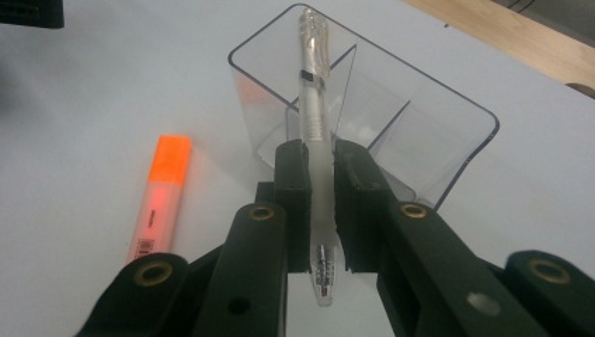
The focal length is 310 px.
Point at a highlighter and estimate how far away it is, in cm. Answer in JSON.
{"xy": [163, 193], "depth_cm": 21.6}
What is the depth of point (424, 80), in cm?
15.7
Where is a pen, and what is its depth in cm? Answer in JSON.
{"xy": [313, 106], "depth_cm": 11.3}
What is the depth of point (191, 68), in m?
0.285
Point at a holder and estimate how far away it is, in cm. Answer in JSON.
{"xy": [455, 150], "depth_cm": 17.5}
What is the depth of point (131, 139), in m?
0.251
